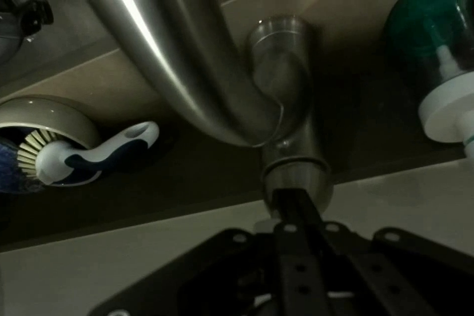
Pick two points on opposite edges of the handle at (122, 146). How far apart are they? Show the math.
Physical size ~ 10.4 cm
Edge pixels: (69, 166), (159, 133)
Apparent size = sqrt((159 - 69)**2 + (166 - 133)**2) = 96 px
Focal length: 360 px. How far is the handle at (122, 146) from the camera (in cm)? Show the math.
Distance from the camera = focal length * physical size / apparent size = 360 * 10.4 / 96 = 39.0 cm
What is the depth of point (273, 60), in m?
0.274
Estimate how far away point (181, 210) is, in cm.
40.6
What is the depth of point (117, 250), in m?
0.430
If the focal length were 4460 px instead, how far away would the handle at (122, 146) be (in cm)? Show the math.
Distance from the camera = focal length * physical size / apparent size = 4460 * 10.4 / 96 = 483.2 cm
